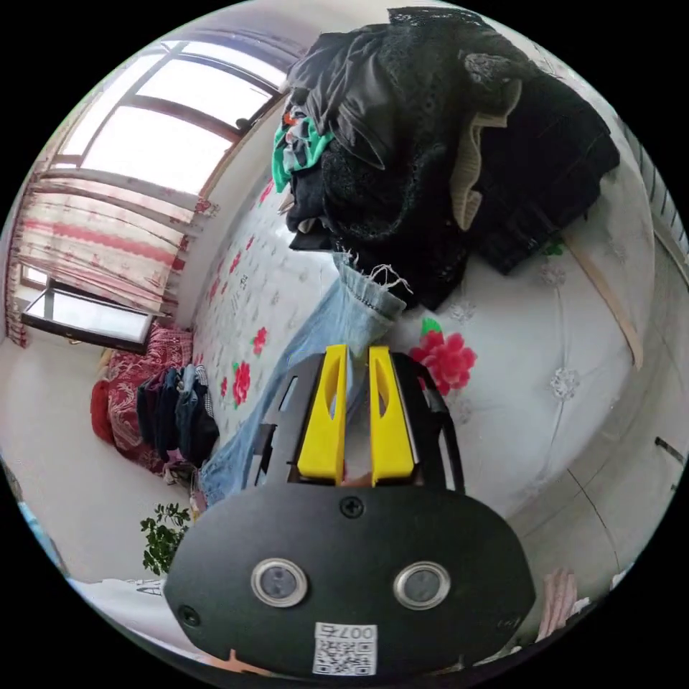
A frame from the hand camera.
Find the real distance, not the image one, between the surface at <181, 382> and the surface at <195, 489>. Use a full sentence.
The Euclidean distance from the surface at <181, 382> to the surface at <195, 489> measures 0.766 m.

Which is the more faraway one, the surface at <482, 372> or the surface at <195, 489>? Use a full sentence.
Of the two, the surface at <482, 372> and the surface at <195, 489>, the farther is the surface at <195, 489>.

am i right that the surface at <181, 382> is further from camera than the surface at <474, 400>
yes

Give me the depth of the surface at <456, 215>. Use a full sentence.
Seen from the camera, the surface at <456, 215> lies at a depth of 0.167 m.

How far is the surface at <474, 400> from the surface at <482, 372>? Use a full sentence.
The estimated distance from the surface at <482, 372> to the surface at <474, 400> is 0.032 m.

